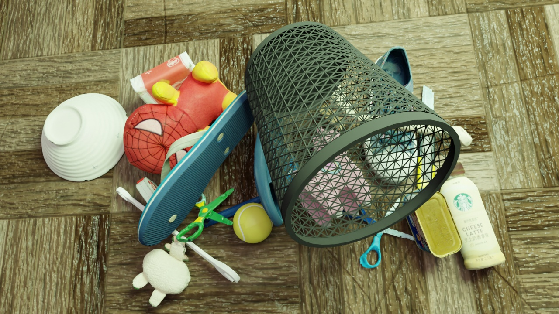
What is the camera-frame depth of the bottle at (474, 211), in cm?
62.1
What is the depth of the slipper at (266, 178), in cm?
64.3
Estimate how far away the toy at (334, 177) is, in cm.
64.4
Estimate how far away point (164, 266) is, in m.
0.633
